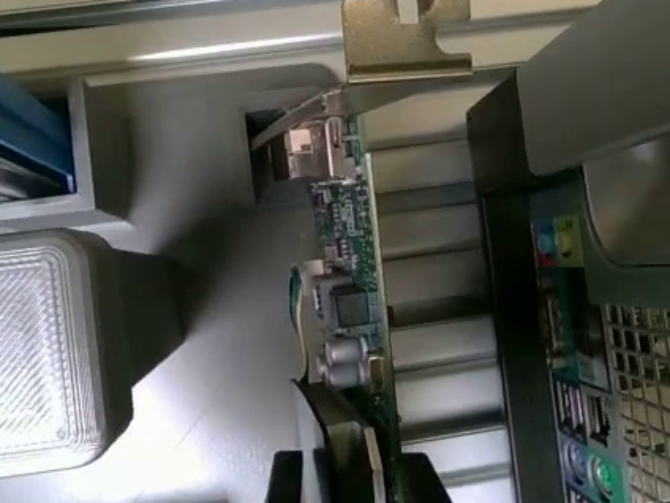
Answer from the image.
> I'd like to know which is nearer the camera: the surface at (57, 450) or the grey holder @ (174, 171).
The surface at (57, 450)
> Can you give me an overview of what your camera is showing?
A green circuit board with a metal bracket at one end stands on edge in the middle of the view, with dark gripper parts at the bottom. To the left are a grey surface, a ridged pale container and a grey frame with something blue inside. To the right are a row of metal slats and a panel with coloured round ports and a metal grille.
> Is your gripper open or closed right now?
Closed on the circuit board
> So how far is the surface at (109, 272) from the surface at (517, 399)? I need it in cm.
About 16.2 cm
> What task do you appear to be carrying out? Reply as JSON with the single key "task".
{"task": "handling a circuit board with a metal bracket next to a computer case"}
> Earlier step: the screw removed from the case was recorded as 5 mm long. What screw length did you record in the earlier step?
The recorded screw length was 5 mm.
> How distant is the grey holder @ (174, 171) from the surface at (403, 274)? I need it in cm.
About 8.7 cm
